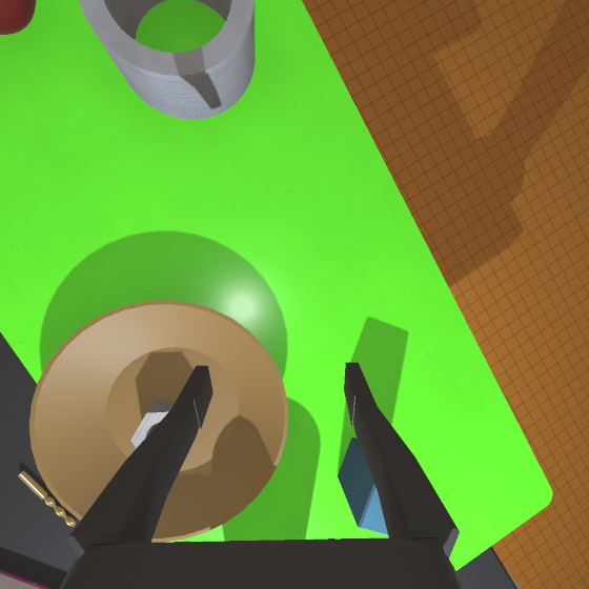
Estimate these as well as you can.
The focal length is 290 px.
10 centimetres — is the plate near 147,371 closer than that to the camera?
A) No
B) Yes
A) No
Pixel 441,486 vs the block near 361,490, which is nearer the lens?
A) the block near 361,490
B) pixel 441,486
A) the block near 361,490
So which is further, pixel 185,303 or pixel 439,108?
A) pixel 185,303
B) pixel 439,108
B) pixel 439,108
Pick the farther one: pixel 90,173 or pixel 318,523.
A) pixel 90,173
B) pixel 318,523
B) pixel 318,523
How far off is pixel 304,440 from whoever took this picture?
A) 14 centimetres
B) 25 centimetres
B) 25 centimetres
Let me know whether pixel 434,318 is farther from the camera than 10 centimetres.
A) Yes
B) No
A) Yes
Can you measure the block near 361,490 to the plate near 147,371?
A) 18 centimetres
B) 100 centimetres
C) 57 centimetres
D) 32 centimetres
A) 18 centimetres
